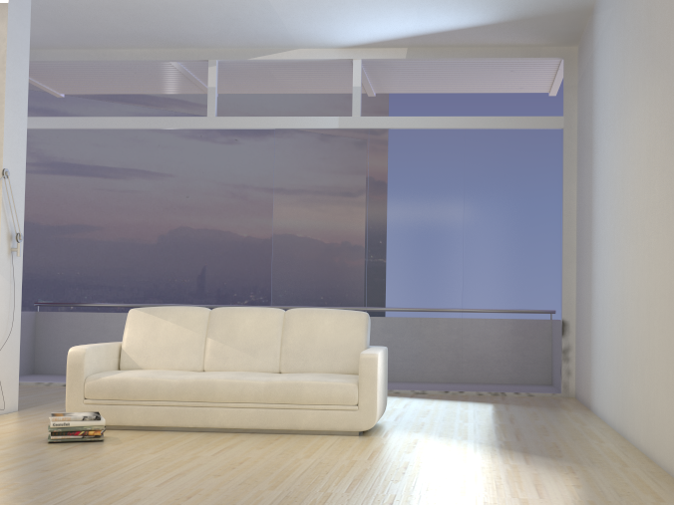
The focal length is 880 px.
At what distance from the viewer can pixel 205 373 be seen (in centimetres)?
635

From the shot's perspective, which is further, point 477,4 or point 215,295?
point 215,295

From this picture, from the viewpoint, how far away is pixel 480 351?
8.93 m

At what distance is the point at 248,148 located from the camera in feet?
49.9

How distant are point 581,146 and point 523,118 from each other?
30.9 inches

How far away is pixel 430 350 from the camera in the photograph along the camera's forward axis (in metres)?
9.00

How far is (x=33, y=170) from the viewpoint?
13369 millimetres

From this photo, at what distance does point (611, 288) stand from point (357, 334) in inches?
76.7

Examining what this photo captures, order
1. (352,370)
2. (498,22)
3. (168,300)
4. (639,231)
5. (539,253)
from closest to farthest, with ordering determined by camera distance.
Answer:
(639,231), (352,370), (498,22), (539,253), (168,300)

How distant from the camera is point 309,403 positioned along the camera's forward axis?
19.6ft

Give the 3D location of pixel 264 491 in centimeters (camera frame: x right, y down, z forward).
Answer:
(-33, 111, 411)

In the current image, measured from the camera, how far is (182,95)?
15084mm

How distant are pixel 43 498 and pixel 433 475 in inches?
73.2

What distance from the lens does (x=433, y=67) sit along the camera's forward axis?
9.59 m

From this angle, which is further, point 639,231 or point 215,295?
point 215,295

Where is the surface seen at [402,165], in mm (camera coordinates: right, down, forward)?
(681, -900, 9181)

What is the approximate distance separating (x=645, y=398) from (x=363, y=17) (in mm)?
4671

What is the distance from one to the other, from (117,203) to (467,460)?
10.1 metres

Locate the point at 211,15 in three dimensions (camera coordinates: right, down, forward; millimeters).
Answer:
(-1160, -2214, 8435)

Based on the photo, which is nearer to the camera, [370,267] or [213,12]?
[213,12]

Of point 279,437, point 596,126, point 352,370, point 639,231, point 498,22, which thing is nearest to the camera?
point 639,231

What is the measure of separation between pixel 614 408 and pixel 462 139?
12.1 feet

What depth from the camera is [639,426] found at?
537 cm
